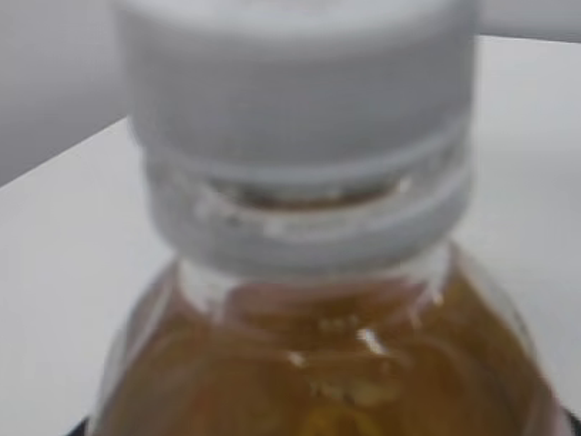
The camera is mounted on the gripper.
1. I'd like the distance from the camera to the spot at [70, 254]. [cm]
39.1 cm
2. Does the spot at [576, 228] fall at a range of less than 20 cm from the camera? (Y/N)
N
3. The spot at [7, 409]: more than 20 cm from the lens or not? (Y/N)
Y
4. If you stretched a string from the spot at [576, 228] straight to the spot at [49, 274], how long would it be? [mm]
277 mm
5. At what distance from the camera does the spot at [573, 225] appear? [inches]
14.1 in
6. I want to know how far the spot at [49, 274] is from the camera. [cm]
37.8 cm
